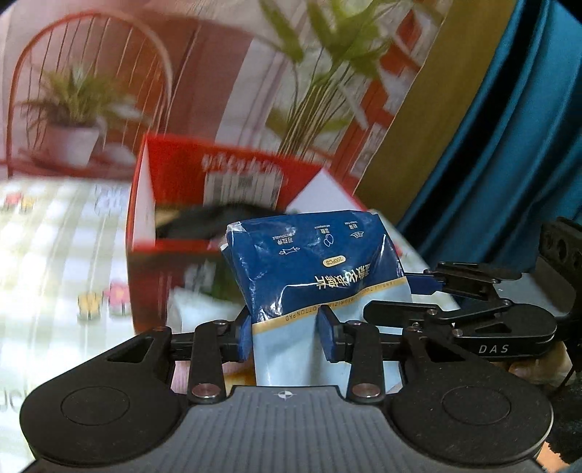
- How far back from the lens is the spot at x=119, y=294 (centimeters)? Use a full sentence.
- The spot at x=119, y=294 lies at roughly 25.7 cm from the camera.
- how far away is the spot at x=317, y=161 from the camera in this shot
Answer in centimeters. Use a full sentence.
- By my estimate, the spot at x=317, y=161 is 60.1 cm from the camera.
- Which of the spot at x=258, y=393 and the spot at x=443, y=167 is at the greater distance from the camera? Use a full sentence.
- In terms of distance to the camera, between the spot at x=258, y=393 and the spot at x=443, y=167 the larger belongs to the spot at x=443, y=167.
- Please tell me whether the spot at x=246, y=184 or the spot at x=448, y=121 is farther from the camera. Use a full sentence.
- In terms of distance to the camera, between the spot at x=246, y=184 and the spot at x=448, y=121 the larger belongs to the spot at x=448, y=121.
